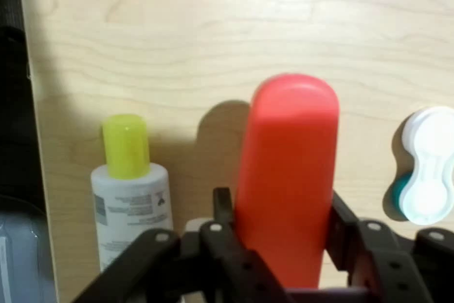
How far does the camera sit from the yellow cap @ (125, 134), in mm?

I'd say 177 millimetres.

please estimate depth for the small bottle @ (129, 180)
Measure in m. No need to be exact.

Approximately 0.18 metres.

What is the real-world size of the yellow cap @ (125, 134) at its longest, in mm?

33 millimetres, roughly.

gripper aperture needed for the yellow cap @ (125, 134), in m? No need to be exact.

I'd say 0.02 metres.

